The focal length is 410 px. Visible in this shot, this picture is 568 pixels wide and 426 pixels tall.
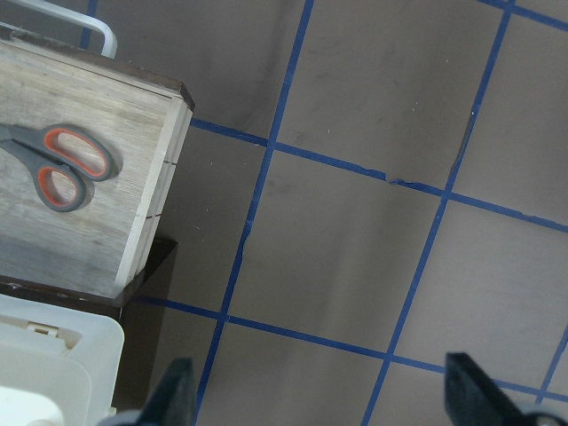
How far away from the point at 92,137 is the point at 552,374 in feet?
2.24

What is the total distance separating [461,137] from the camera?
529 mm

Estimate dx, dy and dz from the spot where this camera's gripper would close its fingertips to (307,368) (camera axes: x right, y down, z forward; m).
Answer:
(0.019, 0.158, 0.416)

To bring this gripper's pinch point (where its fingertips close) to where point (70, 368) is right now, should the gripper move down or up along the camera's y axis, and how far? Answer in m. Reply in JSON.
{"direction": "down", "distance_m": 0.042}

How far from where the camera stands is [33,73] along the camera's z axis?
0.39 m

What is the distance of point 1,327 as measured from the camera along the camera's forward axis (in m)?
0.28

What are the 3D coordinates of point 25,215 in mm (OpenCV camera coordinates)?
(-251, 1, 396)

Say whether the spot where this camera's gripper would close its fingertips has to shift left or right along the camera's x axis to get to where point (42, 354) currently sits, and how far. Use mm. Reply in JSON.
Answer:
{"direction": "left", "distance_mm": 171}

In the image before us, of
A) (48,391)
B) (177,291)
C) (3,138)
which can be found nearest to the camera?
(48,391)

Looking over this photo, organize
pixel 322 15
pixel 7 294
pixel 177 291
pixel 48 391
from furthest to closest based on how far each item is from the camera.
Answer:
pixel 177 291 > pixel 322 15 > pixel 7 294 > pixel 48 391

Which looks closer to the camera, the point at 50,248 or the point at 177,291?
the point at 50,248

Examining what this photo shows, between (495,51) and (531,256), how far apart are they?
275 mm

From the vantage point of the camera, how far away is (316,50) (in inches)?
19.73

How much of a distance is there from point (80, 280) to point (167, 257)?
0.323 ft

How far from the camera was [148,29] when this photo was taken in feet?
1.60

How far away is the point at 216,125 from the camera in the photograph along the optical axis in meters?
0.51

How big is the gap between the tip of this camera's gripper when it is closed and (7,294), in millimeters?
281

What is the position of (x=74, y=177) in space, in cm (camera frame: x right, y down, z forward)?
(-20.0, -3.6, 39.0)

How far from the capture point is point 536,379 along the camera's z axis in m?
0.60

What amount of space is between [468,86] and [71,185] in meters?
0.47

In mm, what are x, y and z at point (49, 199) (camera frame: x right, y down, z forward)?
(-224, -15, 390)

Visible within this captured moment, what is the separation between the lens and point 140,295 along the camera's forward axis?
1.246 feet

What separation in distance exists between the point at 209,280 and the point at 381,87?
1.090 feet

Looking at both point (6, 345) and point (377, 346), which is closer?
point (6, 345)

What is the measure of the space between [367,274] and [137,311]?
303 millimetres

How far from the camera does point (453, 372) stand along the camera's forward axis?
0.451 ft

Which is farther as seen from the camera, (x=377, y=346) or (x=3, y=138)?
(x=377, y=346)
